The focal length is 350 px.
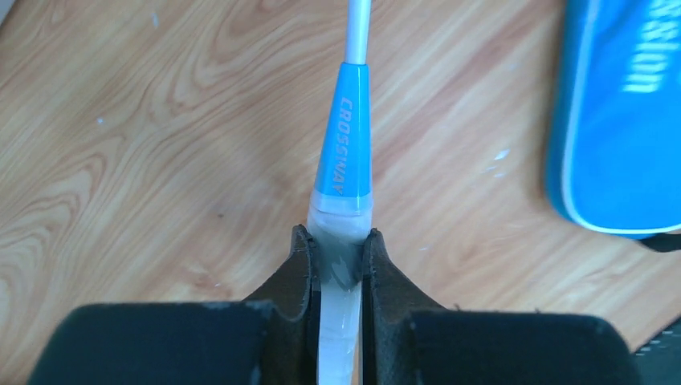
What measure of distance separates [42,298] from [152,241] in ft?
0.267

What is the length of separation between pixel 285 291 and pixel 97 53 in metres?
0.188

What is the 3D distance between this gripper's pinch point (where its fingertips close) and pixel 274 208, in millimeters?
83

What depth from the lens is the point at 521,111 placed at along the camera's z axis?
0.219 m

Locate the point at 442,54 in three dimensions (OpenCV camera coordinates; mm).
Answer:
(57, -84, 205)

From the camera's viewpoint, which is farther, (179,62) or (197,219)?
(197,219)

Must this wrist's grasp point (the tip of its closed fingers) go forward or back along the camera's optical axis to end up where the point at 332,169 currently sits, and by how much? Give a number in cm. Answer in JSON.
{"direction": "back", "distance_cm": 3.1}

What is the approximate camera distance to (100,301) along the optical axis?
0.223 meters

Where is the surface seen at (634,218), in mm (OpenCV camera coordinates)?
(184, 15, 220)

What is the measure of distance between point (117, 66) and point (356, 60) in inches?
6.06

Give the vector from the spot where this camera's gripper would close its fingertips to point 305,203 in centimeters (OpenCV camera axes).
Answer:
(-2.5, -1.3, 7.1)

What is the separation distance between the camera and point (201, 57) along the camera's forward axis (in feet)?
0.630

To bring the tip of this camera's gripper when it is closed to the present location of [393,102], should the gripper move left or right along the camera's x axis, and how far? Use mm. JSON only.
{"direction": "right", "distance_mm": 30}

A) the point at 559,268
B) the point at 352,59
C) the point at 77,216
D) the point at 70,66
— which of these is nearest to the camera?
the point at 352,59

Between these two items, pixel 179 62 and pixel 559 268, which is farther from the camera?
pixel 559 268

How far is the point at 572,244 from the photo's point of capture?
24.9 centimetres

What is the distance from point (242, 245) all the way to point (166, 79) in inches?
4.24

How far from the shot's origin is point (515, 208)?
23.7cm

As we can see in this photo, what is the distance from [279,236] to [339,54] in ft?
0.385

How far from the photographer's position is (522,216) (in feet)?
0.784

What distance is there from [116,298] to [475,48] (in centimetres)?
27.6

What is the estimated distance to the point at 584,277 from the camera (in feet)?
0.844

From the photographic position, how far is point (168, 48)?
0.189 meters

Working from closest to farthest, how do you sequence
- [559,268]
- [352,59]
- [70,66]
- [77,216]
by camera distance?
[352,59] → [70,66] → [77,216] → [559,268]

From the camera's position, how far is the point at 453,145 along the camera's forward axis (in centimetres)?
22.1

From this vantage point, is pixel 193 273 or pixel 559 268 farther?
pixel 559 268

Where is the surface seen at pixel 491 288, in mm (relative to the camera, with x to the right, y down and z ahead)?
(105, 67, 251)
